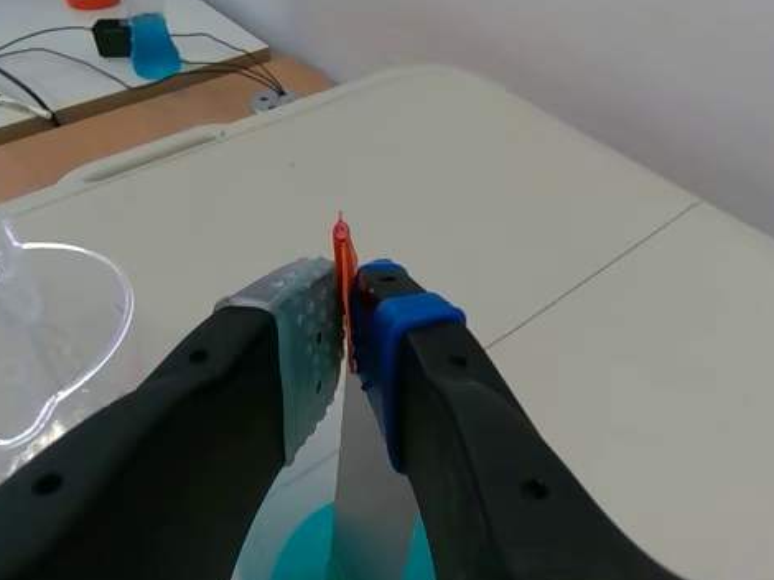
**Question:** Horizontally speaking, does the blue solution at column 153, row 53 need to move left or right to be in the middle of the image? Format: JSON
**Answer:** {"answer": "right"}

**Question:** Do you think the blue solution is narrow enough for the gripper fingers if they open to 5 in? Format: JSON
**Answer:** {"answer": true}

